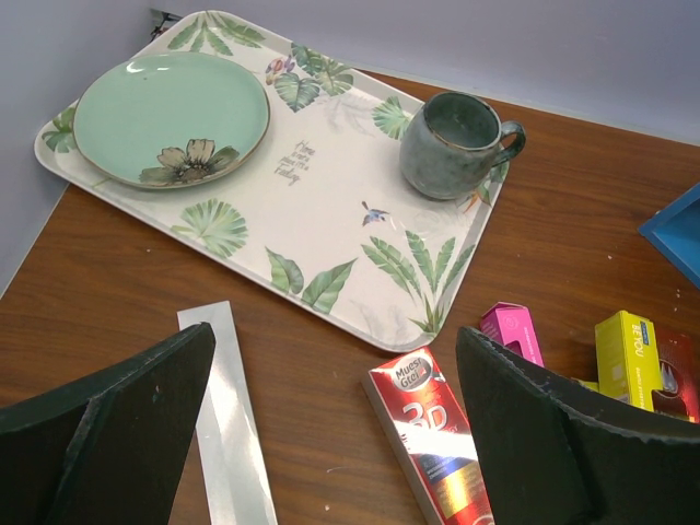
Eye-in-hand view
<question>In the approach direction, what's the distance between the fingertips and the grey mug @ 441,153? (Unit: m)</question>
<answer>0.264 m</answer>
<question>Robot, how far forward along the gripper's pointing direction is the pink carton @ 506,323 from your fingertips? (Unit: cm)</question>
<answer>13.4 cm</answer>
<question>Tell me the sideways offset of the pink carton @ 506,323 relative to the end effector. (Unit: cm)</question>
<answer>14.3 cm to the right</answer>
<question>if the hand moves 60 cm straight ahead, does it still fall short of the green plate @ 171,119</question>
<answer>No</answer>
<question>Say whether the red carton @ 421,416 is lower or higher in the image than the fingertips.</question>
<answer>Lower</answer>
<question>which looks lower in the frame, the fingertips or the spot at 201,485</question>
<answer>The spot at 201,485</answer>
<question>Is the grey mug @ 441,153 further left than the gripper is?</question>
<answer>No</answer>
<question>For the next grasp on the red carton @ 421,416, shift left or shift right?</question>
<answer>Right</answer>
